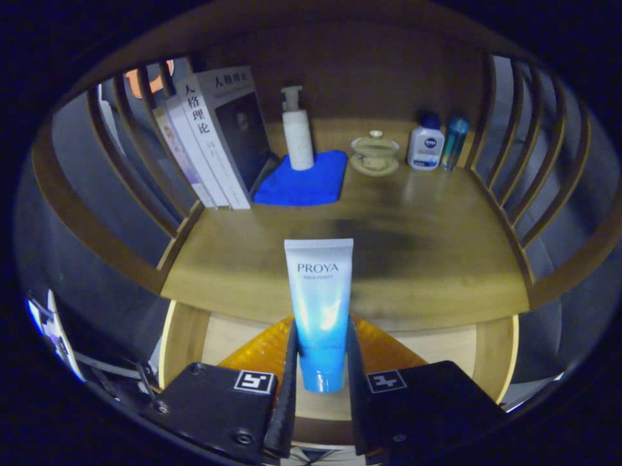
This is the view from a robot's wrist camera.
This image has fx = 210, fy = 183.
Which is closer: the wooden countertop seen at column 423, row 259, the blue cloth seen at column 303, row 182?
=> The wooden countertop.
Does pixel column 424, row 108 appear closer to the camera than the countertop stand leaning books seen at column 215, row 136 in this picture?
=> No.
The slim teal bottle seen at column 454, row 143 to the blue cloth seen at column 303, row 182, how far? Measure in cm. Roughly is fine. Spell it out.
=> Twenty-nine centimetres.
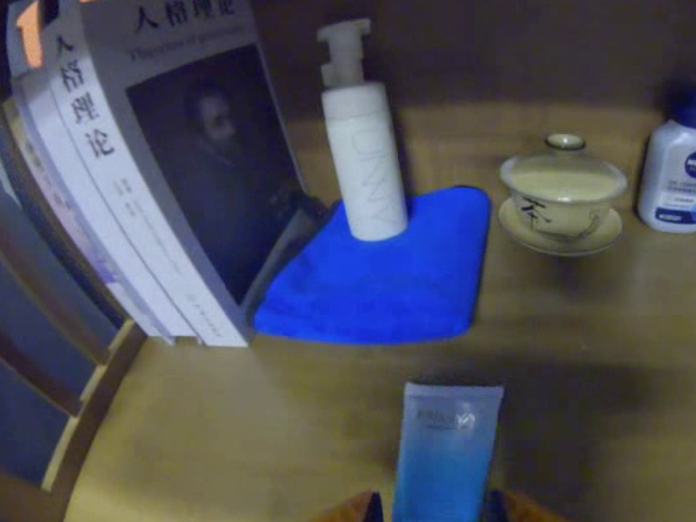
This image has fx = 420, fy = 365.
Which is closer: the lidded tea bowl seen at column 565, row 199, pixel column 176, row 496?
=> Pixel column 176, row 496.
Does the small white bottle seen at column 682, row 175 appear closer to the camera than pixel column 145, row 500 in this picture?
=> No.
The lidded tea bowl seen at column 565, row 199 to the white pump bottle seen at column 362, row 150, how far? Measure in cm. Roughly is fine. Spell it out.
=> Thirteen centimetres.
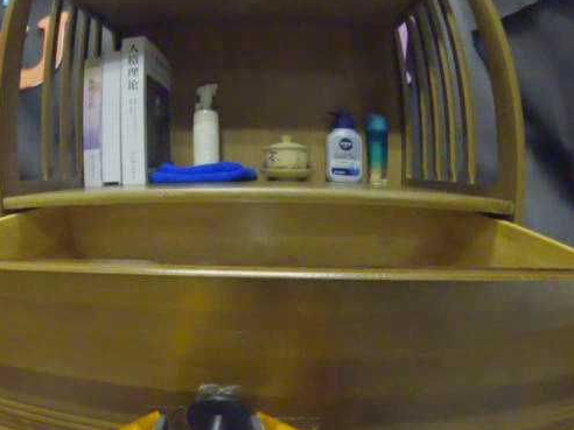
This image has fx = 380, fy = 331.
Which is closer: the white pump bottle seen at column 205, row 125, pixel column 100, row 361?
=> Pixel column 100, row 361.
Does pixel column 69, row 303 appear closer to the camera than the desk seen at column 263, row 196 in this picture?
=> Yes.
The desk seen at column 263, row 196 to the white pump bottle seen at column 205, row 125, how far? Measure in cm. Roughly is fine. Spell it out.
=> Thirty-four centimetres.
